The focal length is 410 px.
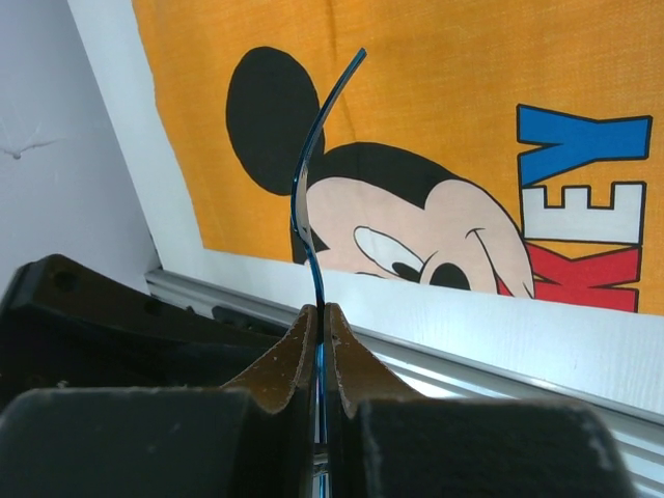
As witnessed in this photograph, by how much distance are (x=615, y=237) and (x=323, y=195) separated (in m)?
0.248

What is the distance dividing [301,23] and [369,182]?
0.145 m

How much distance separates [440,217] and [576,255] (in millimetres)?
104

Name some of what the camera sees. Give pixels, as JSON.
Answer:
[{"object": "blue fork", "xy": [301, 197]}]

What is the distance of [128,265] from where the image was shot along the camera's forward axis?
2.393 feet

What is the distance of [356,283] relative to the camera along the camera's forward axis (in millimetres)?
437

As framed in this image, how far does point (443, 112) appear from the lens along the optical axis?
0.992 ft

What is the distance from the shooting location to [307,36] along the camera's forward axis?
34.0 cm

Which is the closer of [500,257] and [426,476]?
[426,476]

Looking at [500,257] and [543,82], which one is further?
[500,257]

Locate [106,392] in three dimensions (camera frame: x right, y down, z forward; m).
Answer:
(-0.019, 0.012, 0.034)

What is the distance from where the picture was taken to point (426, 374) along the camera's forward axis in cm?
43.0

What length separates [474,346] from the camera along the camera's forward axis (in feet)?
1.248

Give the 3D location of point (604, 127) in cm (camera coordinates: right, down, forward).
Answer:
(16.8, -7.7, 24.8)

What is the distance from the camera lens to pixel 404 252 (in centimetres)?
38.0

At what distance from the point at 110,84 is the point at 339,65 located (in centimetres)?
39.5

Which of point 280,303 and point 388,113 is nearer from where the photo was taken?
point 388,113

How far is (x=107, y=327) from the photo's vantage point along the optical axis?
0.477 feet
